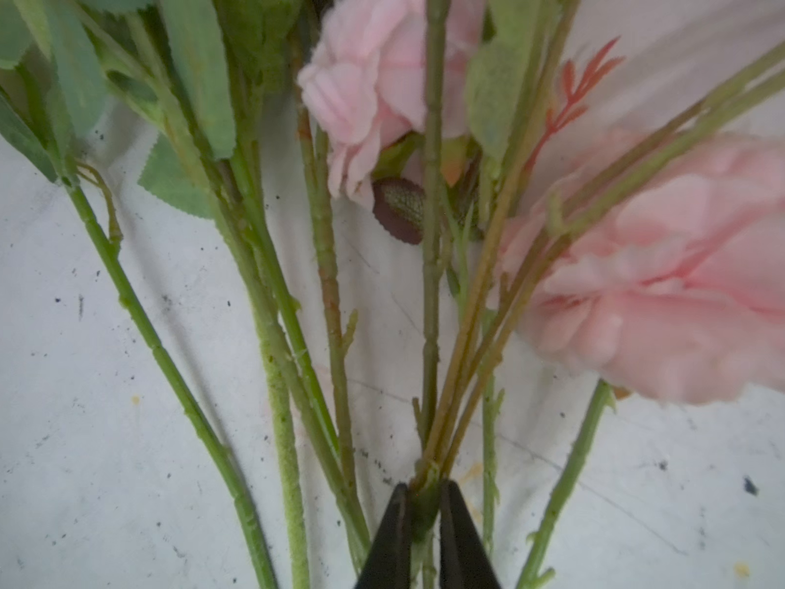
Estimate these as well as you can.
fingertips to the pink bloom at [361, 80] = 10.5 cm
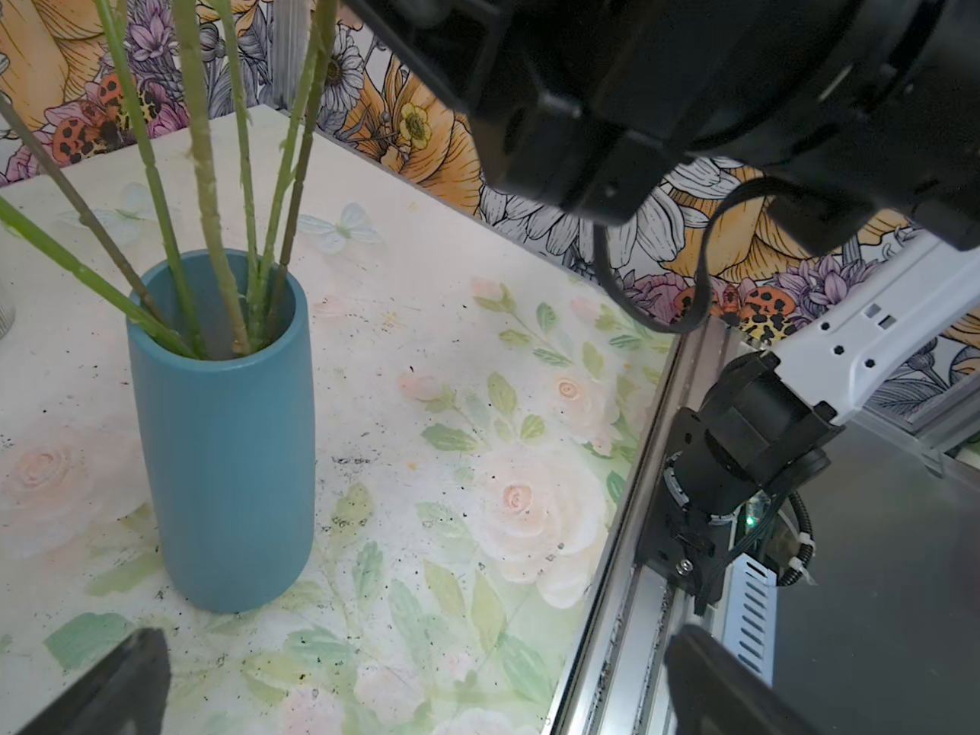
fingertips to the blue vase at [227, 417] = 14.3 cm
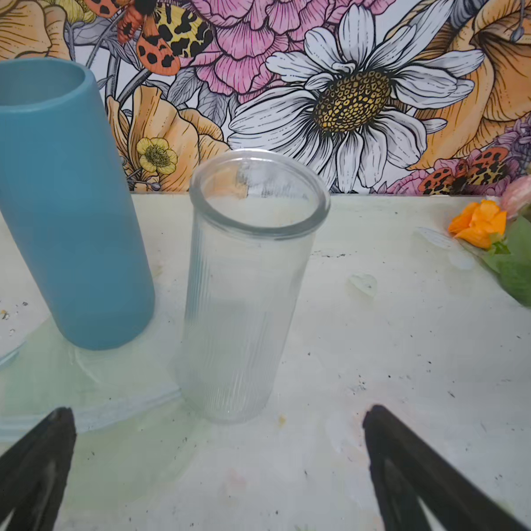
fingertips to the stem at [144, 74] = 39.4 cm
